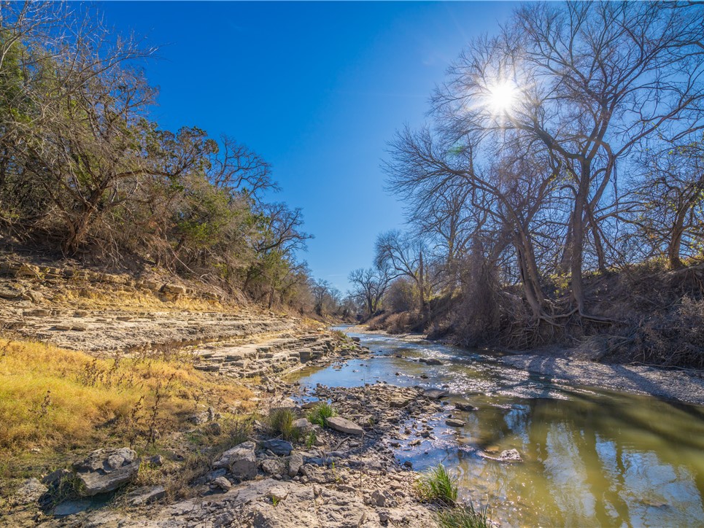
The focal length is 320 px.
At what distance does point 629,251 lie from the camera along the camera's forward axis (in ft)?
42.7

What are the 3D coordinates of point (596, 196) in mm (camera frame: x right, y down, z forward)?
(9561, -2648, 12727)

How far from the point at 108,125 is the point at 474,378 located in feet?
45.4

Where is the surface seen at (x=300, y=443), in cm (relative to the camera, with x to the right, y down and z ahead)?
(-70, 240, 427)

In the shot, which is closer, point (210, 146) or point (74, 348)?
point (74, 348)

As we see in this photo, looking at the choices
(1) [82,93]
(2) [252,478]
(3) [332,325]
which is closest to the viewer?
(2) [252,478]

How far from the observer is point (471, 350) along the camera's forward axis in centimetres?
1685

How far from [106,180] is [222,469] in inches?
449

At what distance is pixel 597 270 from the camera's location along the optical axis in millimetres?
15622

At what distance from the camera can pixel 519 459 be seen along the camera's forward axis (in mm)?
4450

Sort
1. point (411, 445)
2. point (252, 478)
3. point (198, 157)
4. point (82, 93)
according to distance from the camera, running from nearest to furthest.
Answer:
point (252, 478)
point (411, 445)
point (82, 93)
point (198, 157)

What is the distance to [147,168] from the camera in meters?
11.7

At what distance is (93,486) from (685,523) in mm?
5388

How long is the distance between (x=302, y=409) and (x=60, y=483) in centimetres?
369

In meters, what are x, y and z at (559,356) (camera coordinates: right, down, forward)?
(7.89, 3.51, 12.32)

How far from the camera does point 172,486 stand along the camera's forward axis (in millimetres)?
2828

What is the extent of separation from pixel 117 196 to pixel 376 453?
12.5m

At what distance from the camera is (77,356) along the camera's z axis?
5486 mm

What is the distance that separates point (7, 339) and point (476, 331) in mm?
18324

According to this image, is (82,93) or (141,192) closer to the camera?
(82,93)

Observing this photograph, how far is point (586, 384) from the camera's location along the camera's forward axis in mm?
8745

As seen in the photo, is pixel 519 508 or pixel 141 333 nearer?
pixel 519 508

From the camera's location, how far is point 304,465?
3.59m
